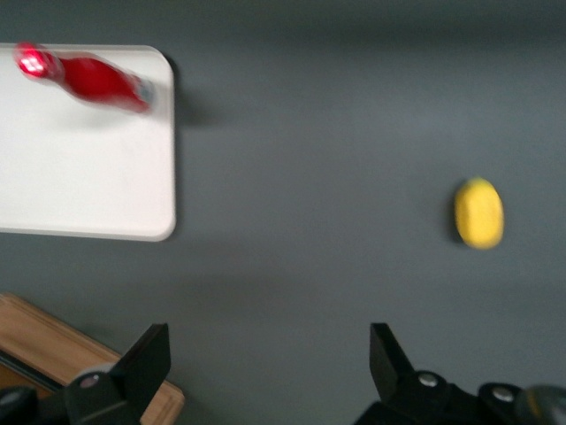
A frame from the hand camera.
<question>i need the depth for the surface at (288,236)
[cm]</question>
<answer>Roughly 49.6 cm from the viewpoint.</answer>
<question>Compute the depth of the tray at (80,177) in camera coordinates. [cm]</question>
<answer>Looks like 50.1 cm.</answer>
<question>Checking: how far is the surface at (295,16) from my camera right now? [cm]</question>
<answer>I'd say 45.2 cm.</answer>
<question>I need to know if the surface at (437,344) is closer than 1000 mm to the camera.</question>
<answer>Yes.</answer>
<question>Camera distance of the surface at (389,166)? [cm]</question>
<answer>I'd estimate 47.3 cm.</answer>
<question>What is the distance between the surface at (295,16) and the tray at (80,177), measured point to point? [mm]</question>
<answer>Close to 383 mm.</answer>
